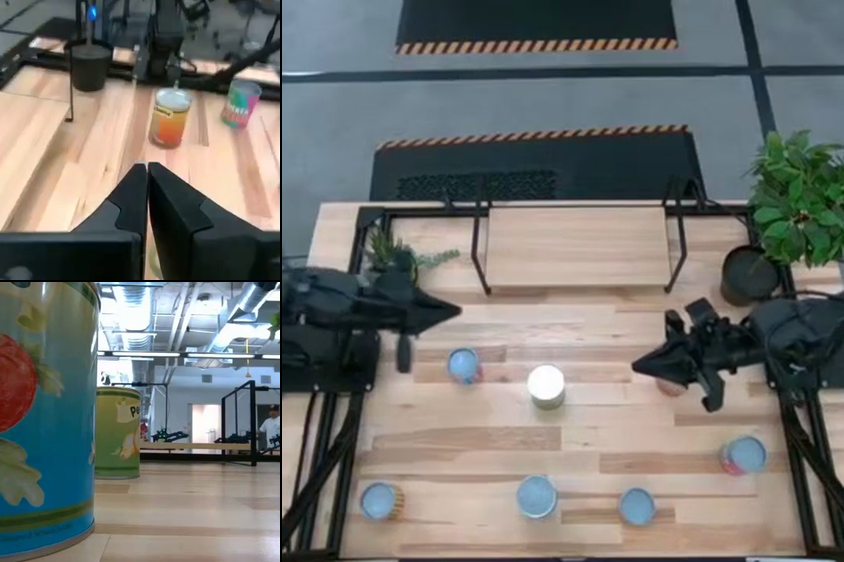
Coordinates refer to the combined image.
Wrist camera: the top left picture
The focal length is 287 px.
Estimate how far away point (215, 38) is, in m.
3.183
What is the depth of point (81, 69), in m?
0.667
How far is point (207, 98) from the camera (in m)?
0.731
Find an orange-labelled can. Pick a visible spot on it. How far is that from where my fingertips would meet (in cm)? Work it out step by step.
Where the fingertips would meet: at (146, 175), depth ≈ 11.0 cm
Orange-labelled can: at (170, 118), depth ≈ 51.9 cm
Forward = object depth - fingertip depth = 51.9 - 11.0 = 40.9 cm
Right of the fingertips ≈ 8.2 cm
Down from the fingertips ≈ -3.2 cm
Distance = √(forward² + right² + down²) = √(40.9² + 8.2² + (-3.2)²) = 41.8 cm
